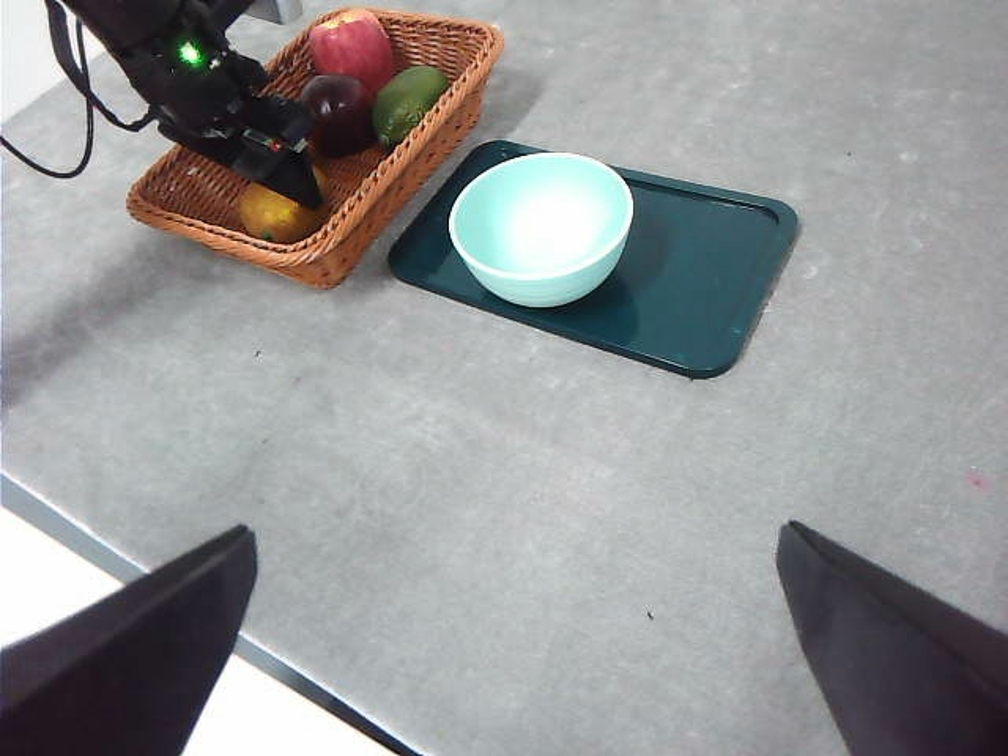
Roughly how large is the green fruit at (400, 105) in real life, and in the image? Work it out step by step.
Physical span ≈ 7.0 cm
Edges: (377, 131), (433, 68)
Span in the image = √((433 - 377)² + (131 - 68)²) = 84 px
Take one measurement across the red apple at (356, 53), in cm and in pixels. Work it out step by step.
Physical span ≈ 6.7 cm
Edges: (313, 64), (389, 45)
Span in the image = √((389 - 313)² + (64 - 45)²) = 78 px
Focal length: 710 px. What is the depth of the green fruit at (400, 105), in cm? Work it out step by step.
Distance from the camera = focal length · physical span / span in the image = 710 · 7.0 / 84 = 59.2 cm
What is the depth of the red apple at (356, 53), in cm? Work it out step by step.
Distance from the camera = focal length · physical span / span in the image = 710 · 6.7 / 78 = 61.0 cm
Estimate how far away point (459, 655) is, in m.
0.362
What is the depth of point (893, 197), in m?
0.504
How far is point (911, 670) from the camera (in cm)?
8.7
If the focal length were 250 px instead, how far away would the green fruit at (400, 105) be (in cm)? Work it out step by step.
Distance from the camera = focal length · physical span / span in the image = 250 · 7.0 / 84 = 20.8 cm
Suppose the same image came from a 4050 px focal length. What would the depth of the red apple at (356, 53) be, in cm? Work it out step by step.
Distance from the camera = focal length · physical span / span in the image = 4050 · 6.7 / 78 = 347.9 cm
